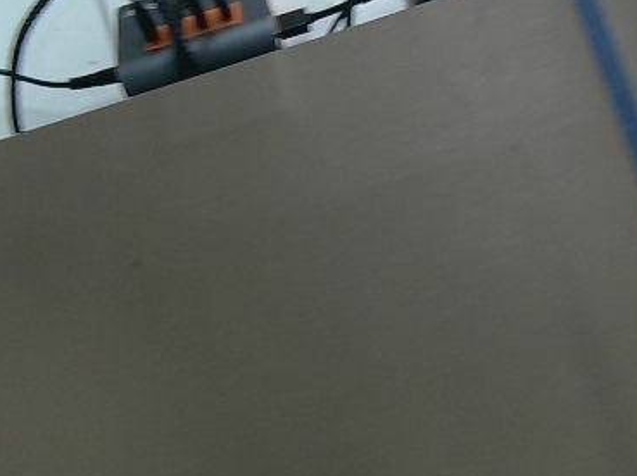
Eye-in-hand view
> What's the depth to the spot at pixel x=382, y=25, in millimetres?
351 mm.
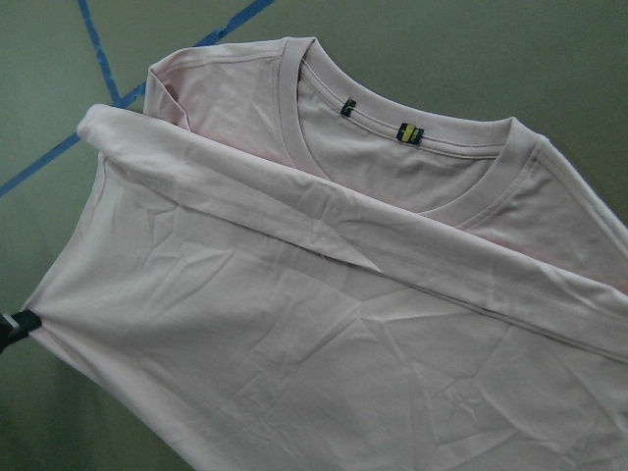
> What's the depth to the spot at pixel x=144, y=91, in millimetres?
405 mm.
